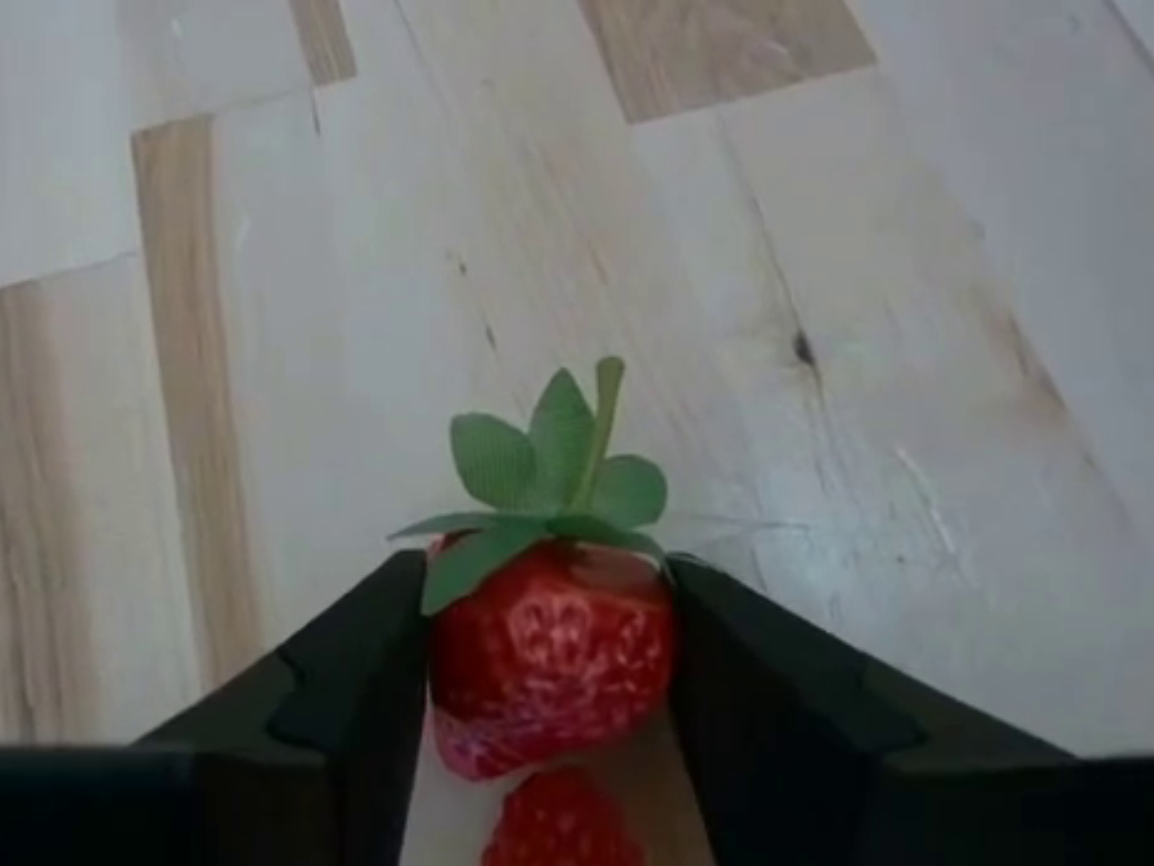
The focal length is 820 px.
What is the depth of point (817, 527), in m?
0.117
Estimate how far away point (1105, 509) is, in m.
0.114
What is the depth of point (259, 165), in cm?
14.4
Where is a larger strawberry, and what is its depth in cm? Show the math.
Pixel: (549, 606)
Edge pixels: (524, 433), (569, 750)
Apparent size = sqrt((569 - 524)^2 + (750 - 433)^2) = 320 px
Real size ≈ 3.8 cm
Distance from the camera = focal length * real size / apparent size = 820 * 3.8 / 320 = 9.7 cm
